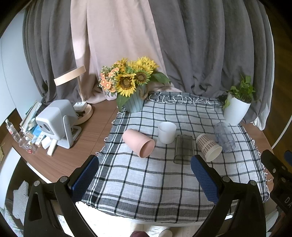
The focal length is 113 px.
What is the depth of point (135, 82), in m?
0.389
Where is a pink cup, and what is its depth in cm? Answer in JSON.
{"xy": [138, 144], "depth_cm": 34.7}
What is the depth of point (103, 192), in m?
0.285
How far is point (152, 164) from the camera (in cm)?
35.8
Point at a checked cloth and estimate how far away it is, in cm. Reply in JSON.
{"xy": [146, 182], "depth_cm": 31.1}
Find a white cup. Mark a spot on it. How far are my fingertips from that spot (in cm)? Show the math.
Where the fingertips would meet: pixel (144, 152), depth ~ 13.1 cm
White cup: pixel (166, 131), depth ~ 37.5 cm
Forward = object depth - fingertip depth = 37.5 - 13.1 = 24.4 cm
Right of the fingertips ~ 7.5 cm
Down from the fingertips ~ -0.7 cm
Straight-line distance = sqrt(forward**2 + right**2 + down**2) = sqrt(24.4**2 + 7.5**2 + (-0.7)**2) = 25.5 cm
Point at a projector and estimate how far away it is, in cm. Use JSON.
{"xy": [56, 124], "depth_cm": 33.1}
